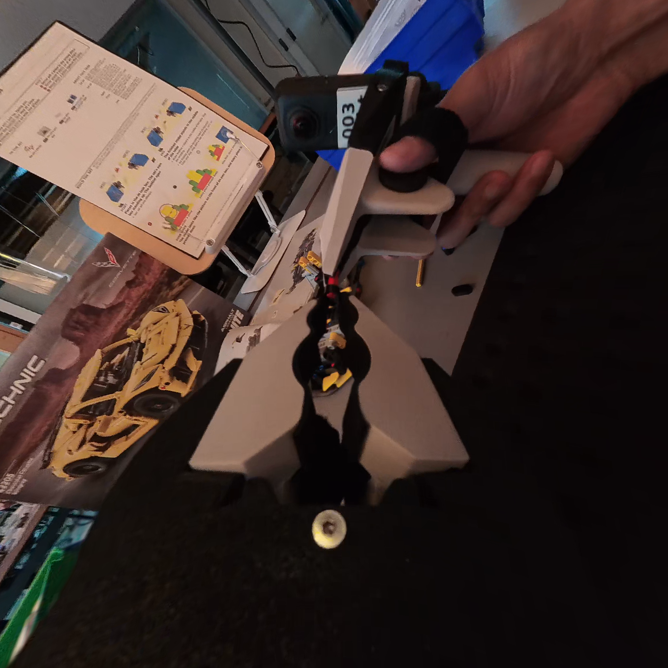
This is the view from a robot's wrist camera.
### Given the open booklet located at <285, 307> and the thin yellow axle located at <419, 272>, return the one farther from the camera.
The open booklet

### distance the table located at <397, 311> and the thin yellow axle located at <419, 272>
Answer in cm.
4.1 cm

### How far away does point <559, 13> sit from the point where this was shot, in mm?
135 mm

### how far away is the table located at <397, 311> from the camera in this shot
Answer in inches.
10.5 in

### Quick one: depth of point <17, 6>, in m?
2.577 m

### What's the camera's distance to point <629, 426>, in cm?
10.9 cm

